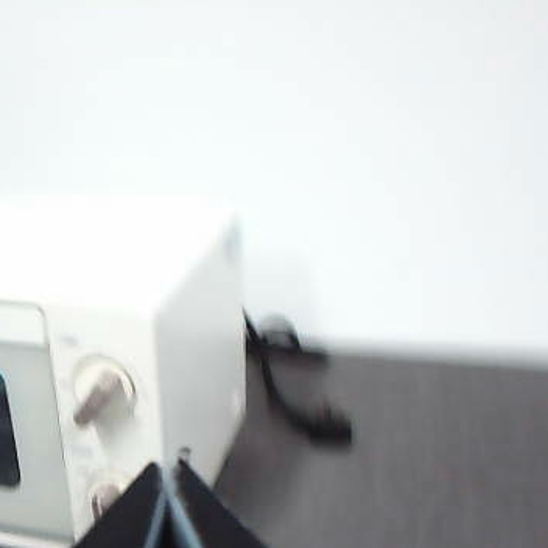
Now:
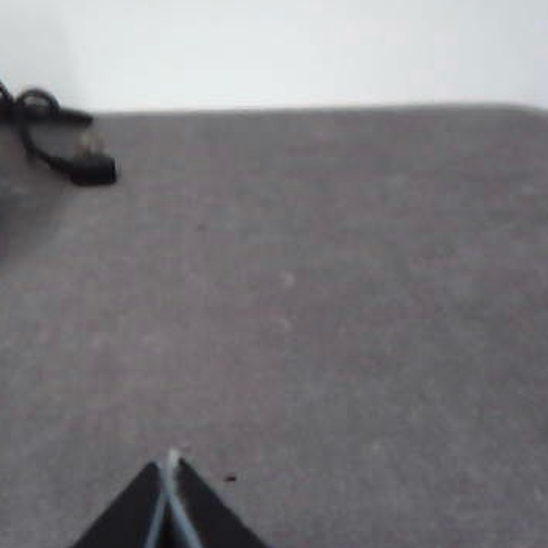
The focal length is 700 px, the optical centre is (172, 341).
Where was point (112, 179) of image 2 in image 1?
[349, 442]
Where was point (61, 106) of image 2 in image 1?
[301, 344]
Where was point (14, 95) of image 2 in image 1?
[260, 334]
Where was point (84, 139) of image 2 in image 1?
[321, 383]
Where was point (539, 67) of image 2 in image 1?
out of view
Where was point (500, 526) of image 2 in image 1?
out of view
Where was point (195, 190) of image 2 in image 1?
[430, 464]
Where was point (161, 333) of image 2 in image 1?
out of view
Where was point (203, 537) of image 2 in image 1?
on the gripper
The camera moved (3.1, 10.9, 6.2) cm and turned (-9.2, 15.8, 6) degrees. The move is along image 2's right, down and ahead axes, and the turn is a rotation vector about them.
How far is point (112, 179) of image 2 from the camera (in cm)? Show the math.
Match in image 1: (349, 442)
Lens distortion: small
With the camera's turn undone = (349, 442) rotated by (9.2, -15.8, -6) degrees = (155, 319)
Disparity in y = 319 - 179 = 140 px
Pixels from centre = 319 - 341 = -22 px
Depth = (focal length · move down - pixels from centre · move ahead) / disparity = (700 · 10.9 - (-22) · 6.2) / 140 = (7630 - (-136.4)) / 140 = 7766.4 / 140 = 55.5 cm
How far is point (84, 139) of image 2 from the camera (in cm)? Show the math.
Match in image 1: (321, 383)
Lens distortion: small
With the camera's turn undone = (321, 383) rotated by (9.2, -15.8, -6) degrees = (123, 265)
Disparity in y = 265 - 139 = 126 px
Pixels from centre = 265 - 341 = -76 px
Depth = (focal length · move down - pixels from centre · move ahead) / disparity = (700 · 10.9 - (-76) · 6.2) / 126 = (7630 - (-471.2)) / 126 = 8101.2 / 126 = 64.3 cm
